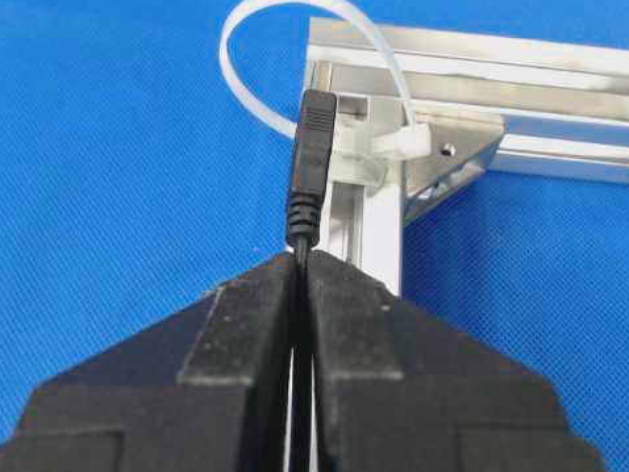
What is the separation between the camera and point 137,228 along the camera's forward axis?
24.2cm

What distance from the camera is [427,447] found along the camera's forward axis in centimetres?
8.0

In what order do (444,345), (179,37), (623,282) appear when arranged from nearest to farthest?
1. (444,345)
2. (623,282)
3. (179,37)

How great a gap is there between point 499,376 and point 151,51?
0.210 m

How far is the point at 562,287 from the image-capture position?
0.242 m

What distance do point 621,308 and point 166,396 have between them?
0.181m

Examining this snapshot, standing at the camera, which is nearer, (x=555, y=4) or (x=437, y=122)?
(x=437, y=122)

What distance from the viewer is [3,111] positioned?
0.852ft

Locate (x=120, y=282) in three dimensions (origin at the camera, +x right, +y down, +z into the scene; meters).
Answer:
(-0.053, 0.013, 0.233)

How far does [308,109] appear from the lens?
0.157 metres

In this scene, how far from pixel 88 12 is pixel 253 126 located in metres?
0.072

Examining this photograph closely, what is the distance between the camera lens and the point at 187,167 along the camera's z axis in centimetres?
25.4

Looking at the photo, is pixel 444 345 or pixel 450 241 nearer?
pixel 444 345

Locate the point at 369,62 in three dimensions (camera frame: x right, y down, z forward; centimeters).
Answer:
(1.5, -4.9, 24.2)

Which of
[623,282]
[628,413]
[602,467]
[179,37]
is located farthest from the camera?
[179,37]

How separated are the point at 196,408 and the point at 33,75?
0.676 ft

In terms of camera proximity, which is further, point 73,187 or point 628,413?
point 73,187

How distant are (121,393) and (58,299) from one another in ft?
0.481

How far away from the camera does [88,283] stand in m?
0.232

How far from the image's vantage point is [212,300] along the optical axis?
0.406 feet

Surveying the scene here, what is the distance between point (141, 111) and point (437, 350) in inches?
7.18

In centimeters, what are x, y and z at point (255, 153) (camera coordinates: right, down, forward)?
(-1.8, -2.5, 25.8)

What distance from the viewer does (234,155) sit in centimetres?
25.8
